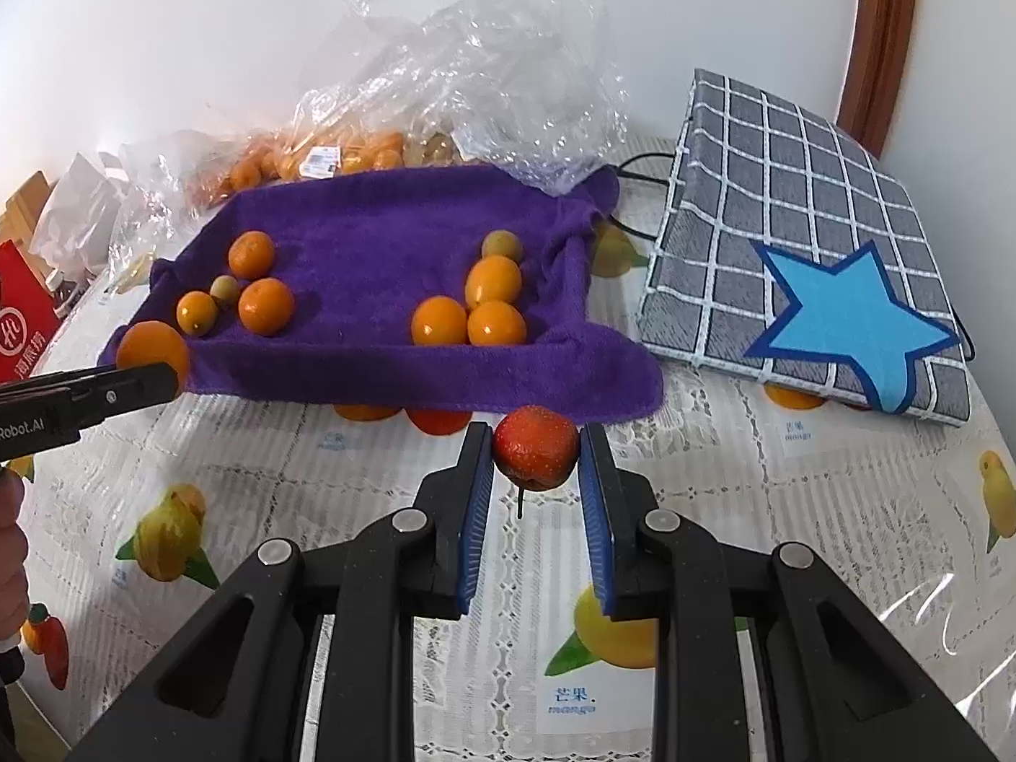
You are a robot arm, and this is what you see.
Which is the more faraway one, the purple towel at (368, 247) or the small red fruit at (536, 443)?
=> The purple towel is more distant.
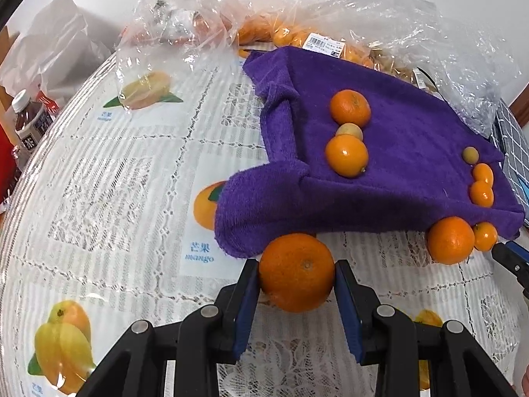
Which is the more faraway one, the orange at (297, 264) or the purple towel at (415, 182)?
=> The purple towel is more distant.
